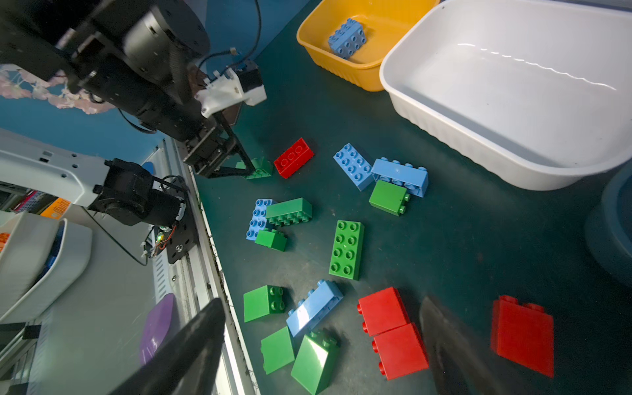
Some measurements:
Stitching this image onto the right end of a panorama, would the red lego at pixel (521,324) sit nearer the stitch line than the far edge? no
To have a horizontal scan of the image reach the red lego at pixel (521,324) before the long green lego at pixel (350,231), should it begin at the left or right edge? right
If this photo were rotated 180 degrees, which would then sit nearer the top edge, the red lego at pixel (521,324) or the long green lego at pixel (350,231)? the red lego
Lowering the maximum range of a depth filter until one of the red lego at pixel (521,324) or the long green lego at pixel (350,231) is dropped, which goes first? the long green lego
